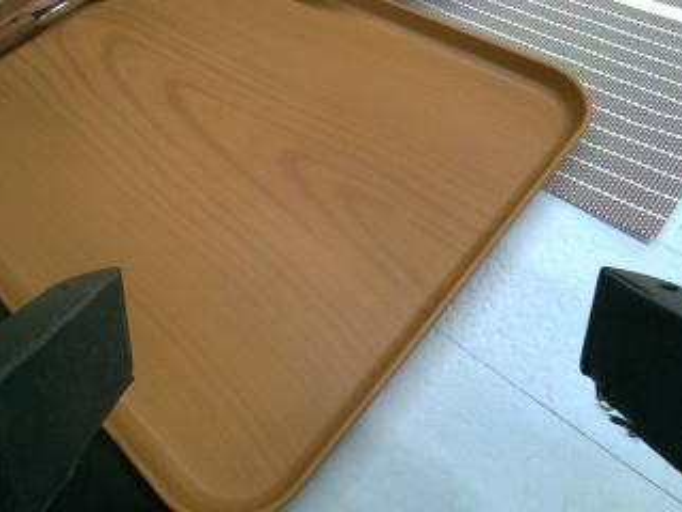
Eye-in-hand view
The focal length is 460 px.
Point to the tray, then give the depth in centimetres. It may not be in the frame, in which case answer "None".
(267,201), 22.6 cm

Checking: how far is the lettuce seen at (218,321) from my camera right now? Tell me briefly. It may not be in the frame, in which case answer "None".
None

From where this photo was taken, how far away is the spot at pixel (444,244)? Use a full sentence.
The camera's distance to the spot at pixel (444,244) comes out to 20.8 cm.

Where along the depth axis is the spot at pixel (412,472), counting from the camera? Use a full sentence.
From where the picture was taken, the spot at pixel (412,472) is about 16.8 cm away.

